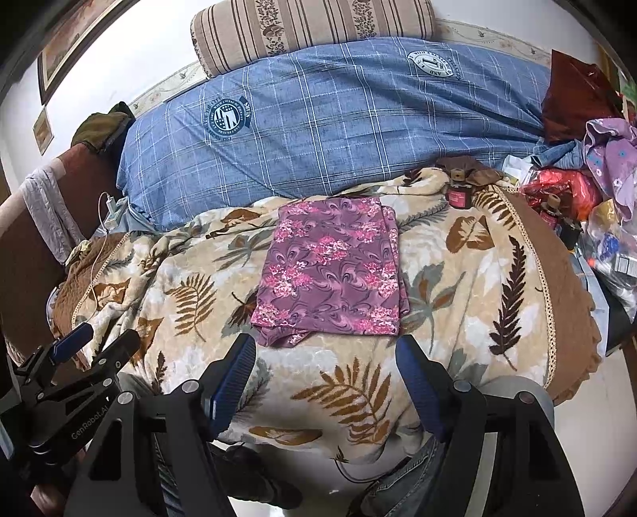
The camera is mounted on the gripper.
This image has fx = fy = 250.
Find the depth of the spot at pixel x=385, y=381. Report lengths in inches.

11.2

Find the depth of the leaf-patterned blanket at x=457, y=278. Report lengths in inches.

13.2

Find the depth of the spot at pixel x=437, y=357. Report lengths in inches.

10.8

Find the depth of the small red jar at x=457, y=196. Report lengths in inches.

18.6

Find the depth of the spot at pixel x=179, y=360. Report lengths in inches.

13.9

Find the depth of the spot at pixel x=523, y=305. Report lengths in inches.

10.8

